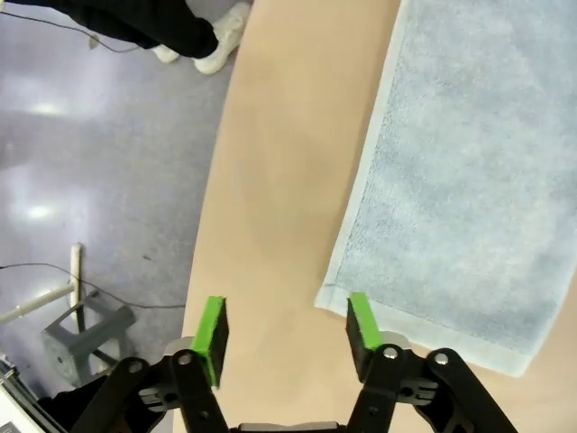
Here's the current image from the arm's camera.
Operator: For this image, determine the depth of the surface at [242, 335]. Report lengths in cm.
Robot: approx. 25.9 cm
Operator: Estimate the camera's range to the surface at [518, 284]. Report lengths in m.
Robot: approx. 0.191 m
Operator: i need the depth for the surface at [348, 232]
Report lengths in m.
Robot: approx. 0.219 m
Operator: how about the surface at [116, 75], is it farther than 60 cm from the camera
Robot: yes
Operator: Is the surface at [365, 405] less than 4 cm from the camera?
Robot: no
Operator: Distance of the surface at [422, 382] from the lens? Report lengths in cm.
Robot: approx. 9.1 cm
